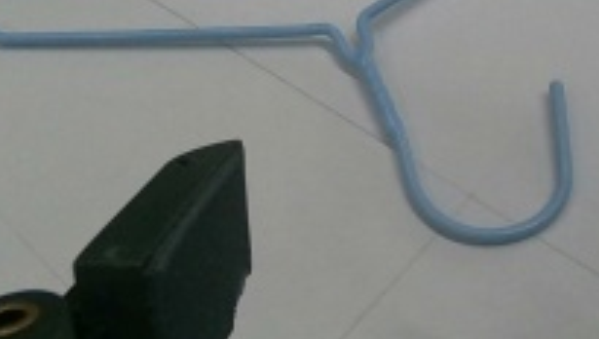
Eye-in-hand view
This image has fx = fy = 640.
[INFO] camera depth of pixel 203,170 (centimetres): 9.4
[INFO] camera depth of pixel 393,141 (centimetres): 19.6
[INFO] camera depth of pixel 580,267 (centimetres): 16.0
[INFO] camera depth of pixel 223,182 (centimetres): 9.3
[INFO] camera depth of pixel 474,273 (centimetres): 16.5
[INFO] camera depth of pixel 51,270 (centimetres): 19.0
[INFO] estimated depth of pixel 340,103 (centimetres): 20.9
